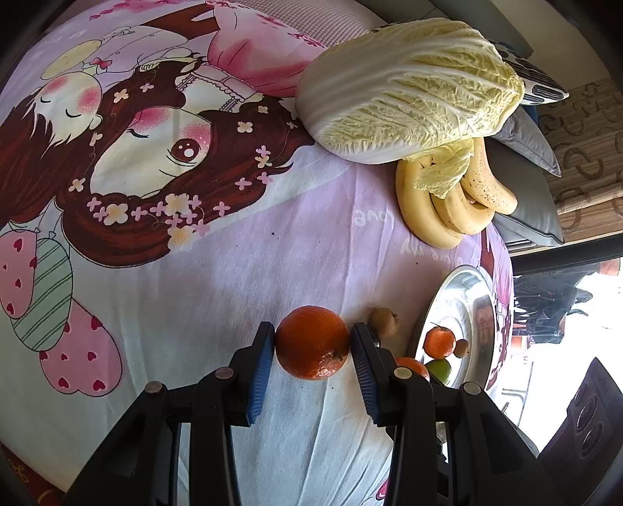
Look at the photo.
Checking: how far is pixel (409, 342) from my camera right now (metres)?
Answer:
~0.216 m.
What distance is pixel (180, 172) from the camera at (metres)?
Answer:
~0.132 m.
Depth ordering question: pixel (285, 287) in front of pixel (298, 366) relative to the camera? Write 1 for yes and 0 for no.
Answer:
0
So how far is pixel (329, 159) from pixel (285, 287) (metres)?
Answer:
~0.120 m.
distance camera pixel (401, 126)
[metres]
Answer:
~0.127 m.
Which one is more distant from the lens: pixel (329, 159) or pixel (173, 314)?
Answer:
Pixel (329, 159).
